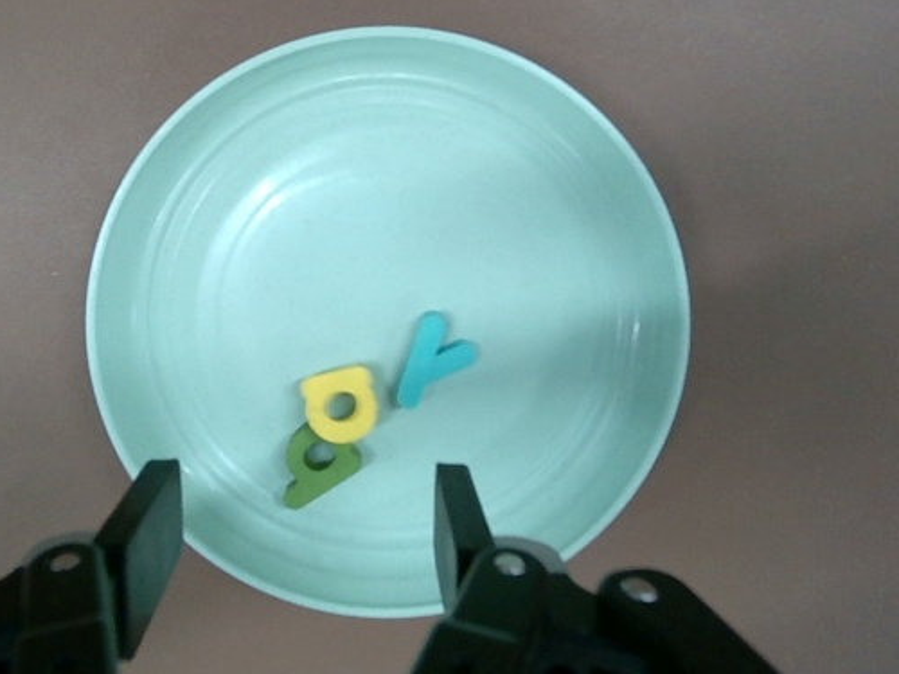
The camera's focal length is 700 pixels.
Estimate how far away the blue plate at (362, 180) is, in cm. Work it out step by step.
Physical span ≈ 19.7 cm
Opposite edges: (108, 432), (662, 203)
Apparent span = √((662 - 108)² + (432 - 203)²) = 599 px
Distance = focal length × physical span / apparent span = 700 × 19.7 / 599 = 23.0 cm
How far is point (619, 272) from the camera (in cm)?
23.6
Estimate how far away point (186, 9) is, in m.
0.244
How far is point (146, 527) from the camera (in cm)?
12.9
